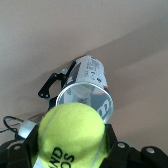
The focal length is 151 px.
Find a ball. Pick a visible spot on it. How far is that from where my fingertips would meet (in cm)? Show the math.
Where the fingertips would meet: pixel (73, 129), depth ≈ 16.4 cm
Ball: pixel (71, 134), depth ≈ 12.2 cm
Forward = object depth - fingertip depth = 12.2 - 16.4 = -4.2 cm
Right of the fingertips ≈ 0.2 cm
Down from the fingertips ≈ -1.2 cm
Total distance = √(forward² + right² + down²) = √((-4.2)² + 0.2² + (-1.2)²) = 4.4 cm
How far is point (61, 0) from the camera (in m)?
0.335
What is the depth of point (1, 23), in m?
0.355
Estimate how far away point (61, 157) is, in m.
0.118
